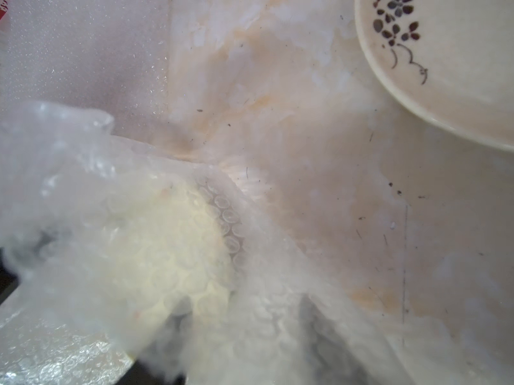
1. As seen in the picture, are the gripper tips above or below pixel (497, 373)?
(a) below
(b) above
b
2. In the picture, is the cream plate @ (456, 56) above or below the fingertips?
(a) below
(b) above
b
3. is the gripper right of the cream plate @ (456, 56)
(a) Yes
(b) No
b
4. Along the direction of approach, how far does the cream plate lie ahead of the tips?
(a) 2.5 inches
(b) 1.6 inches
a
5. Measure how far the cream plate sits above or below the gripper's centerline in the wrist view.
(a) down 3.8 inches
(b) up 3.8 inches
b
